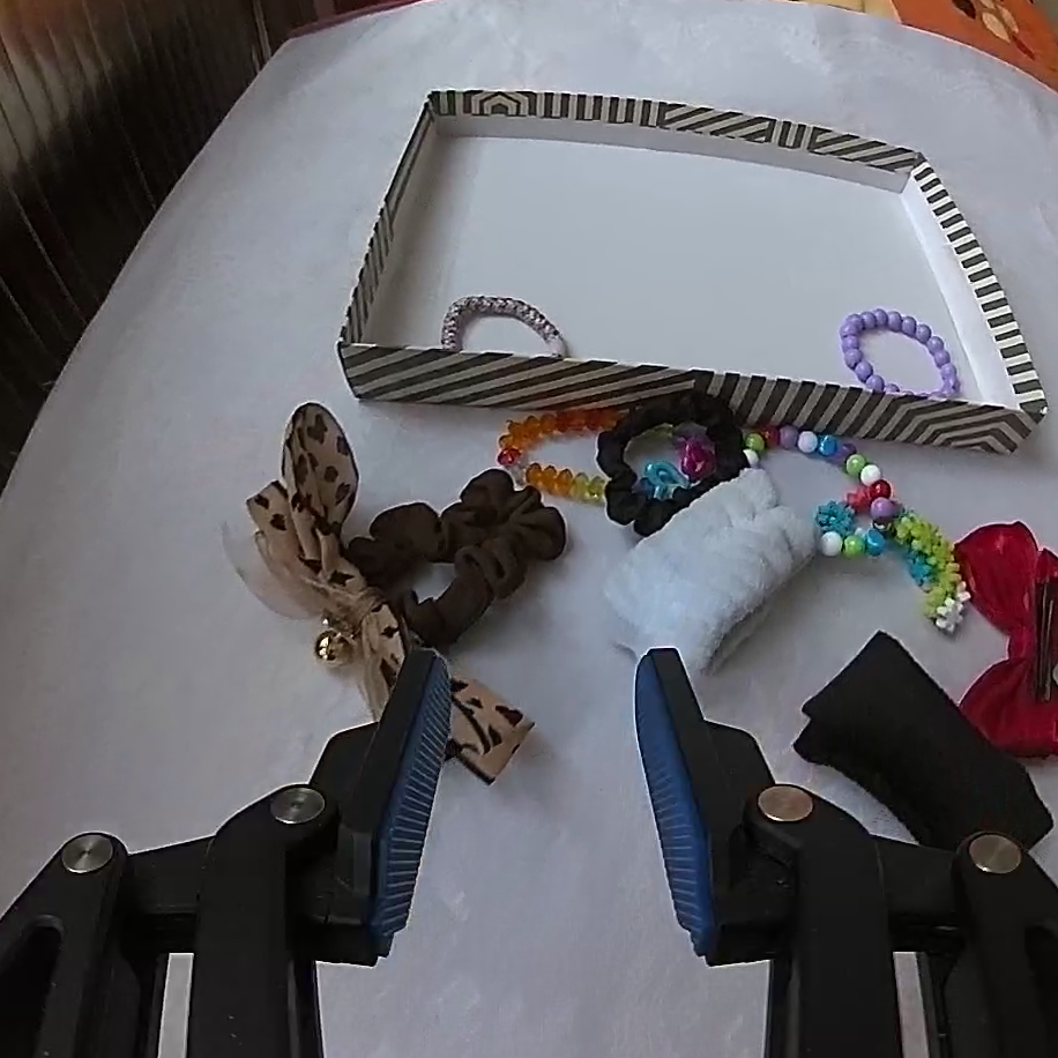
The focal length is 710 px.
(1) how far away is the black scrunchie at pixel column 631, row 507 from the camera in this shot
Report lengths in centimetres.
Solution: 26.4cm.
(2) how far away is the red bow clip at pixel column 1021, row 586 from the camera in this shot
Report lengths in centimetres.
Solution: 25.3cm.
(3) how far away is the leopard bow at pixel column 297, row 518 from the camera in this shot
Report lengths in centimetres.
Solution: 24.1cm.
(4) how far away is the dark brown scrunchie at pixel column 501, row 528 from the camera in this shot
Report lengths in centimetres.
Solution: 25.8cm.
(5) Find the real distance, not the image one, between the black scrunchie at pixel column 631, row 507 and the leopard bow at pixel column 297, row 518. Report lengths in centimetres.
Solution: 12.2cm.
